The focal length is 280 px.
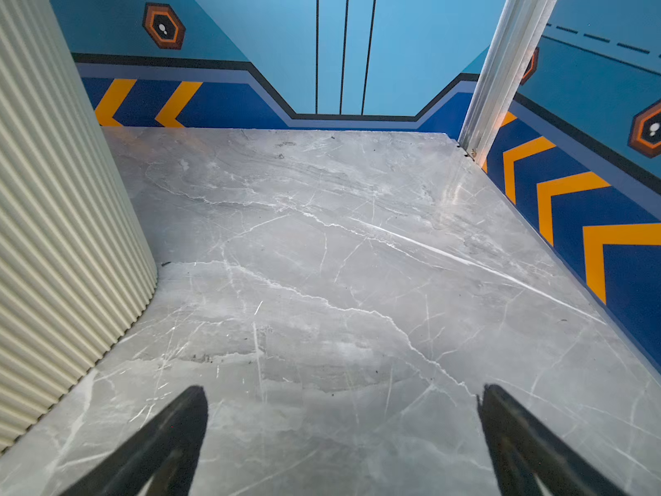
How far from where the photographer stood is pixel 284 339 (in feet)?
0.65

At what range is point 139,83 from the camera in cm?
38.0

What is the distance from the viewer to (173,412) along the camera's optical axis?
8.3 cm

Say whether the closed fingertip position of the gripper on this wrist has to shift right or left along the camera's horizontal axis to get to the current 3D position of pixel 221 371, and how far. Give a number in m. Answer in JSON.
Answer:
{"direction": "left", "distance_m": 0.072}

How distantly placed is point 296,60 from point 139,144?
22.9cm

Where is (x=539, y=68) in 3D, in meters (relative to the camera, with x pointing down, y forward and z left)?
(-0.222, 0.349, -0.278)

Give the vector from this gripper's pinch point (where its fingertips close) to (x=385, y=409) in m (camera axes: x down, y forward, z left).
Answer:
(0.044, 0.075, -0.031)

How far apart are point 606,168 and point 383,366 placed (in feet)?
1.02

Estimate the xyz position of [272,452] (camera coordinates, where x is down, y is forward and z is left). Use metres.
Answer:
(0.103, 0.155, 0.031)

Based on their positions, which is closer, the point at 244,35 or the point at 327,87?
the point at 244,35

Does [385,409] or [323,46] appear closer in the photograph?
[385,409]

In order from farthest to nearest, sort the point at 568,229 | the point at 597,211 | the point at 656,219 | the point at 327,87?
the point at 327,87 → the point at 568,229 → the point at 597,211 → the point at 656,219

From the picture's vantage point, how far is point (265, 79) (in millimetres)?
391

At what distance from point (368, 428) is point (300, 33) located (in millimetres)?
416

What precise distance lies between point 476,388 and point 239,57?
1.427 ft

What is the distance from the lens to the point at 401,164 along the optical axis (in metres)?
0.37

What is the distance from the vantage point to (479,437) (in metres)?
0.16

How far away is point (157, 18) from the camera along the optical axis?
33.7cm

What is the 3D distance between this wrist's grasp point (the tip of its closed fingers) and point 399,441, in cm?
9.2

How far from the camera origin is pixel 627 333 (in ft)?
0.87

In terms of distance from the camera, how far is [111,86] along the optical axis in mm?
379

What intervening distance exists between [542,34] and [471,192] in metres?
0.22

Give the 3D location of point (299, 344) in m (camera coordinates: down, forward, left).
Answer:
(0.062, 0.196, 0.021)

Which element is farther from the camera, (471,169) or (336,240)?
(471,169)

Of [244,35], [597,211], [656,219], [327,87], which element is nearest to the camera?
[656,219]

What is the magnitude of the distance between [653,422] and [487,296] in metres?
0.12

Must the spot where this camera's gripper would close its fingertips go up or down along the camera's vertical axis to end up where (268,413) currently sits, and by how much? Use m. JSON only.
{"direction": "down", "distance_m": 0.042}
